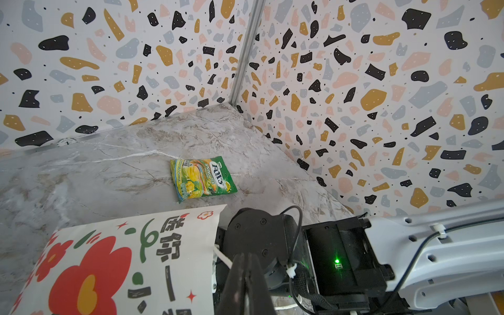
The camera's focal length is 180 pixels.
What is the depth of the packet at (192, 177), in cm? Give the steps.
Real span ≈ 16.3 cm
Edges: (173, 181), (228, 171)
Span in pixels = sqrt((228 - 173)^2 + (181 - 171)^2) = 56 px
Depth = focal length * real span / span in pixels = 180 * 16.3 / 56 = 52.4 cm
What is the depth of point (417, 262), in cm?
15.2
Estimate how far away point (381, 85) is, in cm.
52.0
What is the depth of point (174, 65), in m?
0.561
